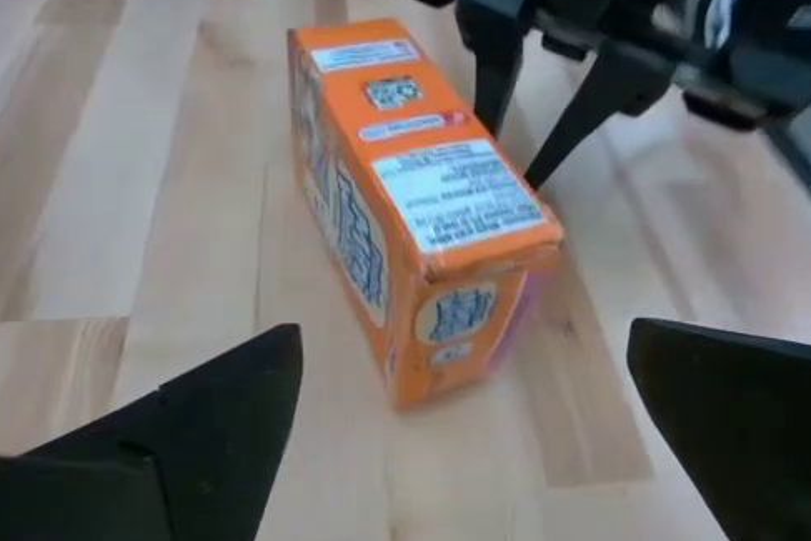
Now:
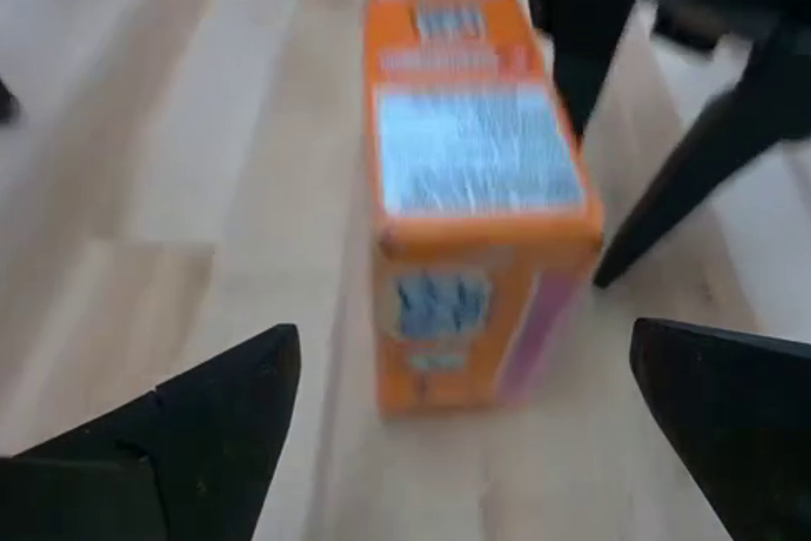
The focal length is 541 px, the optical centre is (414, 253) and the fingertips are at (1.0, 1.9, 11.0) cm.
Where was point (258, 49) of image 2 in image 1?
[157, 114]
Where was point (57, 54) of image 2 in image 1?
out of view
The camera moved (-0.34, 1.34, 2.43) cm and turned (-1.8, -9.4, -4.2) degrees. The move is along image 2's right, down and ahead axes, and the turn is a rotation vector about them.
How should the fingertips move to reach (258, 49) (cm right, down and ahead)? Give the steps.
In image 1: (157, 114)
Lens distortion: small
Without the rotation = (157, 114) rotated by (1.8, 9.4, 4.2) degrees = (268, 90)
Parallax in y = 90 − 49 = 41 px
Pixels from centre = 90 − 253 = -163 px
Depth = (focal length × move down − pixels from centre × move ahead) ÷ parallax = (541 × 1.34 − (-163) × 2.43) ÷ 41 = (724.94 − (-396.09)) ÷ 41 = 1121.03 ÷ 41 = 27.3 cm
Right of the camera = (x − centre x) × depth ÷ focal length = (258 − 414) × 27.3 ÷ 541 = -7.9 cm
Down from the camera = (y − centre y) × depth ÷ focal length = (49 − 253) × 27.3 ÷ 541 = -10.3 cm
Offset = (right, down, depth) − fingertips = (-7.9, -10.3, 27.3) − (1.0, 1.9, 11.0) = (-8.9, -12.2, 16.3) cm
Between the fingers? no
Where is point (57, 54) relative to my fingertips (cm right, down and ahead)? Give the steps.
In image 1: out of view, so can't triangulate
Depth by eye ≈ 25.9 cm
Right of the camera ≈ -17.3 cm
Down from the camera ≈ -9.7 cm
Offset = (right, down, depth) − fingertips = (-17.3, -9.7, 25.9) − (1.0, 1.9, 11.0) = (-18.3, -11.6, 14.9) cm
Between the fingers? no
